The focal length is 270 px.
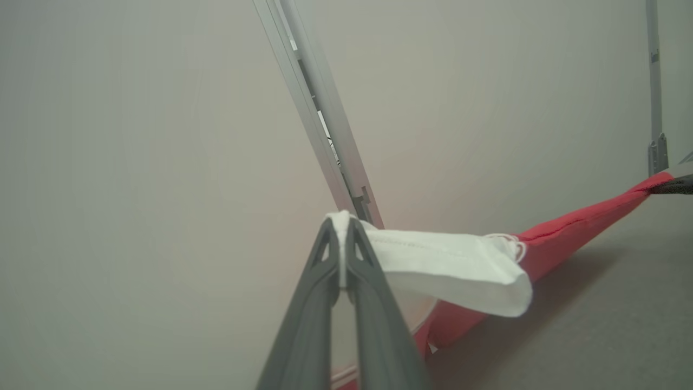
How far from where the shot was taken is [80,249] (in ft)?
1.110

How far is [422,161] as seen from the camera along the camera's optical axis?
51.5 centimetres

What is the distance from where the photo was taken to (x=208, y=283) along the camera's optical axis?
1.318 feet

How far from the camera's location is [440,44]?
19.43 inches

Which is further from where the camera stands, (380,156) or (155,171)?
(380,156)

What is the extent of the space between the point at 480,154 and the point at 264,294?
495mm

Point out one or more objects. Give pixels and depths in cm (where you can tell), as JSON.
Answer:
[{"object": "metal post", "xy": [315, 122], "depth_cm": 43.5}, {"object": "red-and-white garment", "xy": [449, 260]}]

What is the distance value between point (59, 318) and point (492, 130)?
78.4 cm

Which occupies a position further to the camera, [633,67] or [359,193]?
[633,67]

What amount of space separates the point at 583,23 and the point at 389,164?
1.989 feet

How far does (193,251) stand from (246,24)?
1.106 ft

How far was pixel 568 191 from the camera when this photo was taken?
2.161 feet

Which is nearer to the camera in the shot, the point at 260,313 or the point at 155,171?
the point at 155,171

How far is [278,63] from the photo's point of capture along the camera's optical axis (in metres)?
0.401

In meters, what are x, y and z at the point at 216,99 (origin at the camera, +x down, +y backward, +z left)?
(-0.125, -0.377, 0.182)

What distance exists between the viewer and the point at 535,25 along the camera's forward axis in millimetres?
557

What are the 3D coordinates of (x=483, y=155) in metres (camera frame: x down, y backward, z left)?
(-0.067, -0.558, -0.289)

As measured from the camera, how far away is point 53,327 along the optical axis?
1.099ft
